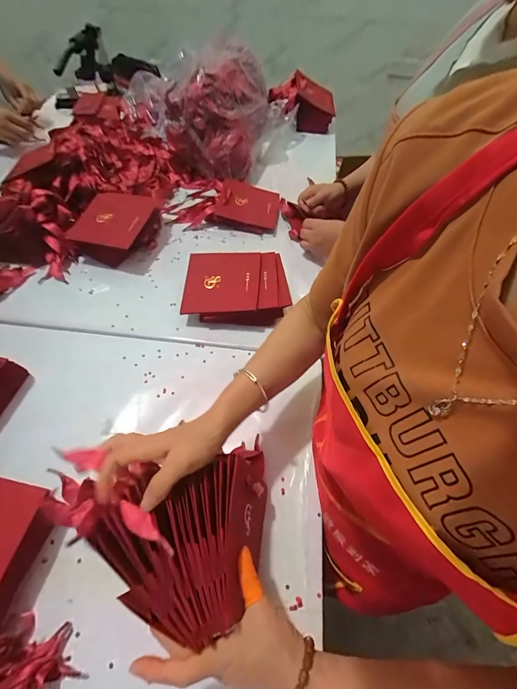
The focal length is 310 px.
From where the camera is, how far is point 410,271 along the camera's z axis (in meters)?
0.20

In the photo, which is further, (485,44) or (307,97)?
(307,97)

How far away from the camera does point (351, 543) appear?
39.1cm

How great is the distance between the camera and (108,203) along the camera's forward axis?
0.68 m

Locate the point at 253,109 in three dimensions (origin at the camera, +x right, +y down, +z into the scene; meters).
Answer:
(-0.012, -0.611, 0.822)

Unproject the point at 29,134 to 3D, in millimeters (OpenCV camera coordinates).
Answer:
(-643, -590, 889)

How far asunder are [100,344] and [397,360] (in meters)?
0.53

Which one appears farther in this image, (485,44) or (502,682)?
(485,44)

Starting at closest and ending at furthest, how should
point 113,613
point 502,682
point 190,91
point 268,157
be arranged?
point 502,682
point 113,613
point 190,91
point 268,157

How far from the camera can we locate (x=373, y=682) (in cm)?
24.6

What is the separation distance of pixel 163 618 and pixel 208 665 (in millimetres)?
49

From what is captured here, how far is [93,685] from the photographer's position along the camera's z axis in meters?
0.33

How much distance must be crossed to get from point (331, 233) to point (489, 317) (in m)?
0.50

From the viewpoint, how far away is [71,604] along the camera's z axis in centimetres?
36.5

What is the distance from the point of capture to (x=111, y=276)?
64.3 cm

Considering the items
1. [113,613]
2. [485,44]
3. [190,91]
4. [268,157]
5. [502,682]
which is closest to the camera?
[502,682]

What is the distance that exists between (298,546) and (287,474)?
3.45 inches

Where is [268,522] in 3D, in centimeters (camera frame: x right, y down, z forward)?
(1.3, 23.9, 41.4)

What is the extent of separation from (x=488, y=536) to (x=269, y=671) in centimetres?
21.8

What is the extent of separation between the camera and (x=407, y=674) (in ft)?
0.82

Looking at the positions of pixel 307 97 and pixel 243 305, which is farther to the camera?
pixel 307 97

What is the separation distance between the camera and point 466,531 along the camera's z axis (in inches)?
6.55

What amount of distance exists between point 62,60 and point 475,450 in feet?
9.00
